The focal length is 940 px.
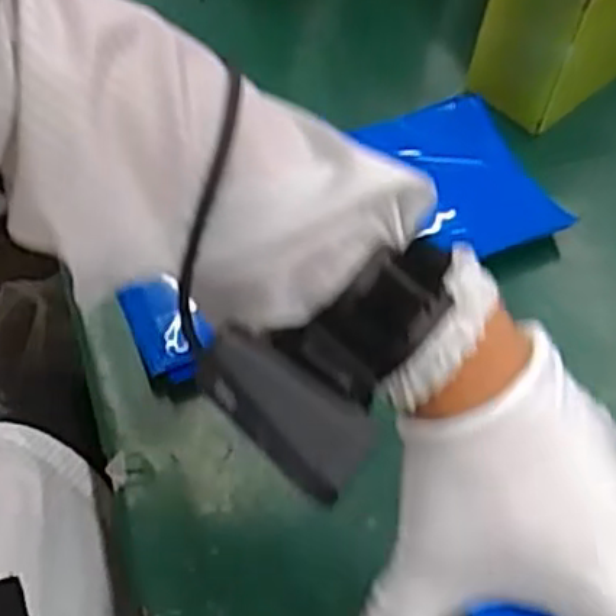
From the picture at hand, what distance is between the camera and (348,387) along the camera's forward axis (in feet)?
1.13

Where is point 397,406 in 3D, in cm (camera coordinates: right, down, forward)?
(3.2, 3.6, 34.6)

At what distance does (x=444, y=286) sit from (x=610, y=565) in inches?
4.49

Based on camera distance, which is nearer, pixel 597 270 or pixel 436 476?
pixel 436 476

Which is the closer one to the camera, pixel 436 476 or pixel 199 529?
pixel 436 476

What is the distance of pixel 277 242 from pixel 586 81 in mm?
460

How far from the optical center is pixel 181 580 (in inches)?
22.72

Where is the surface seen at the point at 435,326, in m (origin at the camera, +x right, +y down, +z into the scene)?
(0.044, 0.006, 0.333)

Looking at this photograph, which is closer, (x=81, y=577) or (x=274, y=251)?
(x=274, y=251)

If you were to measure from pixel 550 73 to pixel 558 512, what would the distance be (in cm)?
39.5

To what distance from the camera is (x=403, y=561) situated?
0.36 m

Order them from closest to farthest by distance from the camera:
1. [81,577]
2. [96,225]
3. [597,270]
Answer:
1. [96,225]
2. [81,577]
3. [597,270]

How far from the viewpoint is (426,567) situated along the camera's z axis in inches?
13.87

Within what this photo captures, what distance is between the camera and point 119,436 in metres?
0.54

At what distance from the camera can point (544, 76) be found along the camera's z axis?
25.66 inches

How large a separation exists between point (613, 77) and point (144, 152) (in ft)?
1.71

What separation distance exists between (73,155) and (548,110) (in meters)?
0.46

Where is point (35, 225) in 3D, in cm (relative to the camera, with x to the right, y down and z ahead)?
(-9.6, -2.9, 32.2)

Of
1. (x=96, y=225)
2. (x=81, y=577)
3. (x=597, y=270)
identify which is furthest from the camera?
(x=597, y=270)

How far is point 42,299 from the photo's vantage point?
3.035 ft

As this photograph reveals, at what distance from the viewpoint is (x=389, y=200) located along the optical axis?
1.094ft

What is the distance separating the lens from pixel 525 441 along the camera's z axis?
335 millimetres

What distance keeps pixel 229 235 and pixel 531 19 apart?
38.6cm
